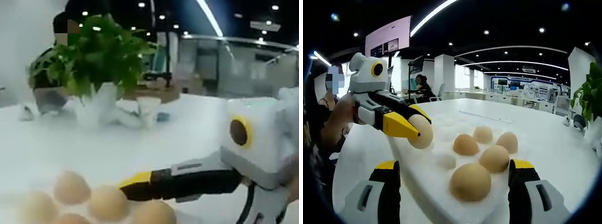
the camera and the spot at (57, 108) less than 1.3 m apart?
yes
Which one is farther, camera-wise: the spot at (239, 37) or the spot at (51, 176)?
the spot at (239, 37)
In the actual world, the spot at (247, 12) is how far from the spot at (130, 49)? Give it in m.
5.483 m
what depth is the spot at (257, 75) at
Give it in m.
5.798 m
